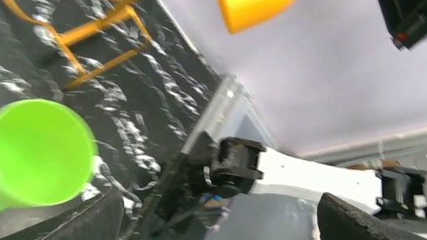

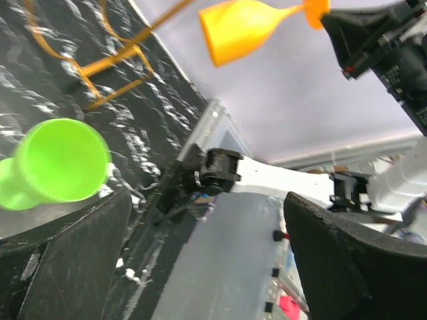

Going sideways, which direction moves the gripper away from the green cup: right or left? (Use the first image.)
right
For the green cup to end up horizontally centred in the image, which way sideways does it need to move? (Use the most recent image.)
right
